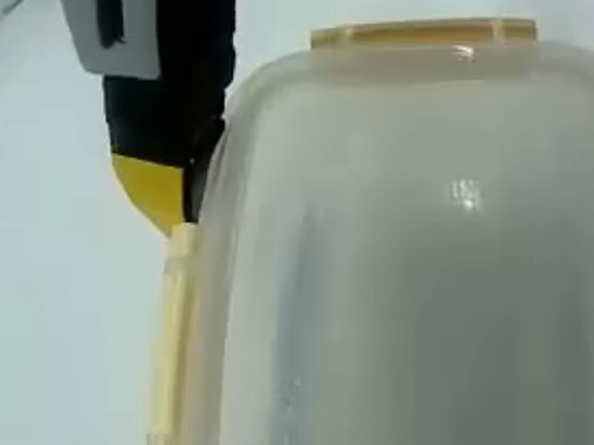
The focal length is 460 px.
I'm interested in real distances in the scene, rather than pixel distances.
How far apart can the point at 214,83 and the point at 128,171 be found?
3.0cm

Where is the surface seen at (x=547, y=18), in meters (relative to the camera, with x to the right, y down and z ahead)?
(0.116, -0.115, 0.197)

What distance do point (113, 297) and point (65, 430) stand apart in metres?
0.072

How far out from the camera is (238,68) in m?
0.246

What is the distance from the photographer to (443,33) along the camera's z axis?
11.9 centimetres

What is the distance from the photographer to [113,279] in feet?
0.710

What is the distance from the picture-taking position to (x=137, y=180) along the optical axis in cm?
11.4

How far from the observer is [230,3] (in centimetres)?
9.7

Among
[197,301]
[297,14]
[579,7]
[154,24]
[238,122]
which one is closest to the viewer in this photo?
[154,24]

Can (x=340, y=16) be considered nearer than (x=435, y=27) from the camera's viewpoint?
No

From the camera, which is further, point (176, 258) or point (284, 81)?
point (284, 81)

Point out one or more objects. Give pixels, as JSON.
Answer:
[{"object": "clear plastic food container", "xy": [424, 394]}]

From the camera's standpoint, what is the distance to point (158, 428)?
0.311 ft

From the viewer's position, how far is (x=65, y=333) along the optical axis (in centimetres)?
21.8

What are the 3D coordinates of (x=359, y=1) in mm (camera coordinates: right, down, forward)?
(25, -128, 241)

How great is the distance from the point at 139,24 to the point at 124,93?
0.018 meters

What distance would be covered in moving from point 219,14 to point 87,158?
208mm

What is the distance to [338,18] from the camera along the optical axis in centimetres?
23.9
